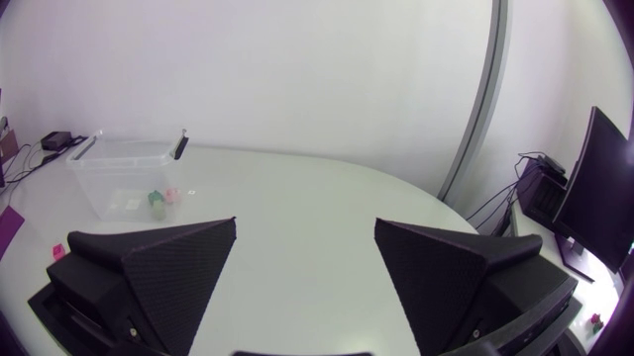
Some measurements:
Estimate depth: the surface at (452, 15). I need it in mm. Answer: approx. 555 mm
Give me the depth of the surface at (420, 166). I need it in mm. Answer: approx. 866 mm
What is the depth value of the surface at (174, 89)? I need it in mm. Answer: approx. 659 mm
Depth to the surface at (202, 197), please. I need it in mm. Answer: approx. 528 mm
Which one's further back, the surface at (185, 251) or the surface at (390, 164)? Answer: the surface at (390, 164)
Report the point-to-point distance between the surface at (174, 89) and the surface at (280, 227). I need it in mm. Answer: approx. 602 mm
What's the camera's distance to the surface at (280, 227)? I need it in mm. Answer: approx. 482 mm
